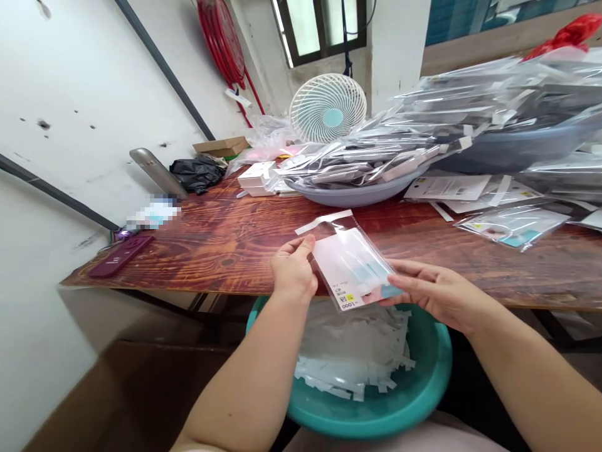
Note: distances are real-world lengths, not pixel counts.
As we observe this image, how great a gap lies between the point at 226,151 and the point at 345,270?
3.065 feet

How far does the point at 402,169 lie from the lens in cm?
34.7

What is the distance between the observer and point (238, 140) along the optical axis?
35.83 inches

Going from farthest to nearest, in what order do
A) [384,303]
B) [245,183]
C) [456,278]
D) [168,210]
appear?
[168,210] → [245,183] → [384,303] → [456,278]

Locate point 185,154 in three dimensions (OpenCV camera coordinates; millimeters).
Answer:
(-548, -445, 929)

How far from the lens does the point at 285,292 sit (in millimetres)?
255

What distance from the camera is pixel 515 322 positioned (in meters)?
0.188

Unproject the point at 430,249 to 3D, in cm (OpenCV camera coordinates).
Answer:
(22.6, 5.5, 34.2)

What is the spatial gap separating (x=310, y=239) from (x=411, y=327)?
0.927 ft

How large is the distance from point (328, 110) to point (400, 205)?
1.234 ft

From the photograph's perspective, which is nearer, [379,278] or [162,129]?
[379,278]

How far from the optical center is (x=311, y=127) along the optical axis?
552 mm

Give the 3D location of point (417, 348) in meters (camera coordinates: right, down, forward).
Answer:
(0.194, 0.269, 0.326)

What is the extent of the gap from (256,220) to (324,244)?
291mm

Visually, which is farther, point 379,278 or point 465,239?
point 465,239

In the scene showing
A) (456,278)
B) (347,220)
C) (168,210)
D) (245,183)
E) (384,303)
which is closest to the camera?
(456,278)

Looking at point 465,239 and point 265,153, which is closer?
point 465,239

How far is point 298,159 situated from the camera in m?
0.506

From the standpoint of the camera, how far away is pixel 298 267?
0.872 ft

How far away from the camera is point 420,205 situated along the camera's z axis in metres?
0.441

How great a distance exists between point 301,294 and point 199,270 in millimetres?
279

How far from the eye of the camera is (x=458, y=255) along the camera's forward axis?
12.64 inches

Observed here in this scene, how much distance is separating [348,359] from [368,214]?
1.207 ft
